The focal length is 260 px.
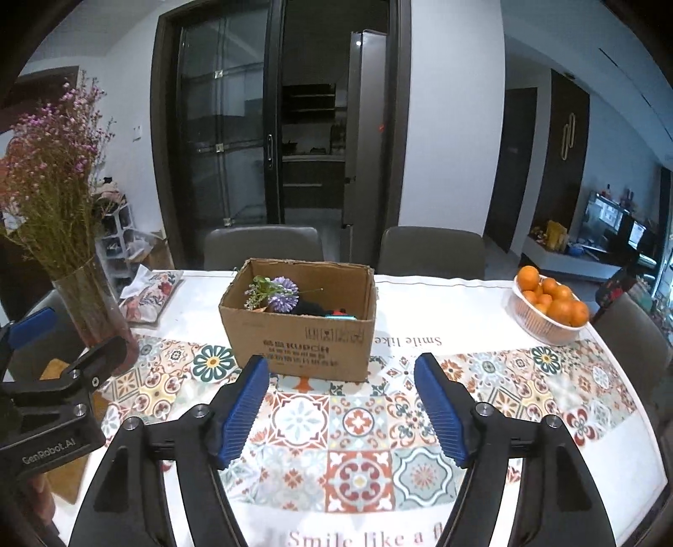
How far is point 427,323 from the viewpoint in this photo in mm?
566

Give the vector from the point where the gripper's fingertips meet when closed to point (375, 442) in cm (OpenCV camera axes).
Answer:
(5.2, 19.1, 21.0)

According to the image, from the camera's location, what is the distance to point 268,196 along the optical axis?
1.480m

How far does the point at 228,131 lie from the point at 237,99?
21.3 cm

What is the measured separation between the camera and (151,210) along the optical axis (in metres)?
1.394

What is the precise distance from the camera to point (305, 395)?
0.406 meters

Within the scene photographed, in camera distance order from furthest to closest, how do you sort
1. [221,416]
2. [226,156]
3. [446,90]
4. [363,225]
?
[363,225]
[226,156]
[446,90]
[221,416]

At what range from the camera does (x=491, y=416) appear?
0.069m

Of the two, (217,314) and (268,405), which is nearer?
(268,405)

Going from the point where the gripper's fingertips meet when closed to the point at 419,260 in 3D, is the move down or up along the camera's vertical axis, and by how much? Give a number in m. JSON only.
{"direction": "up", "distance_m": 0.126}

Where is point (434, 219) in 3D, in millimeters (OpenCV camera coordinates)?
(566, -428, 1453)

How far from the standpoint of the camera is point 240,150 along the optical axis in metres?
1.329

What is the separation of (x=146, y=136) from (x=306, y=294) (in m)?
1.658

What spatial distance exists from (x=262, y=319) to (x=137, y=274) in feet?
1.673

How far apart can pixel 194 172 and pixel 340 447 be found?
175.0 centimetres

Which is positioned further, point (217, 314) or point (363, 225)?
point (363, 225)

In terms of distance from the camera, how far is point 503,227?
2606 millimetres

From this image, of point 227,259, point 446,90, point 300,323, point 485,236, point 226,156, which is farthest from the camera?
point 485,236

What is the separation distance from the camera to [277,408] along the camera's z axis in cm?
38.0

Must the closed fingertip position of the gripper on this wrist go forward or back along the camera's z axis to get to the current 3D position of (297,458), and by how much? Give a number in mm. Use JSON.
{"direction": "forward", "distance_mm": 184}

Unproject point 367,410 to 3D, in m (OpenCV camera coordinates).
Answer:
(0.044, 0.194, 0.386)

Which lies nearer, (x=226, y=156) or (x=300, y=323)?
(x=300, y=323)

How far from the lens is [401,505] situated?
25.1cm

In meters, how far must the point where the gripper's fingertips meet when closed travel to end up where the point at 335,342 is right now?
0.243

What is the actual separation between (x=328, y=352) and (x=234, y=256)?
0.500m

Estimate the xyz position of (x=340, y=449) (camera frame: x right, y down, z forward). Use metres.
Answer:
(0.000, 0.232, 0.329)

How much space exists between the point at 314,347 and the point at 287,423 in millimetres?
131
